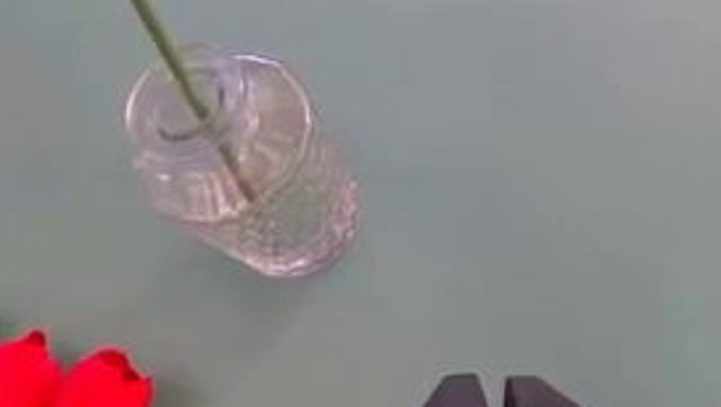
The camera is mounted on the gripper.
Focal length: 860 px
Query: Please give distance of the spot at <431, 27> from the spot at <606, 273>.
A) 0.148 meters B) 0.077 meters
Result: A
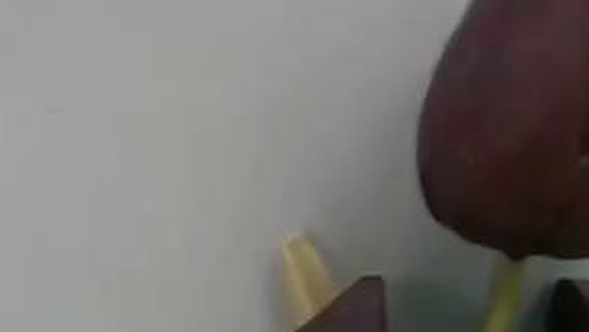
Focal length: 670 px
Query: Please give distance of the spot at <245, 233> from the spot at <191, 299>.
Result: 0.014 meters.
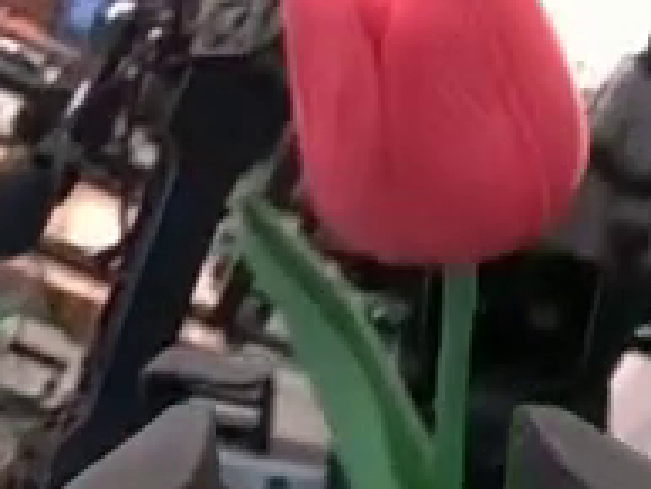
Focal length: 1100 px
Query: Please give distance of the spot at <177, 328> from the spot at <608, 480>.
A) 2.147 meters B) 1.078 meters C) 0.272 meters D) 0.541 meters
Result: D
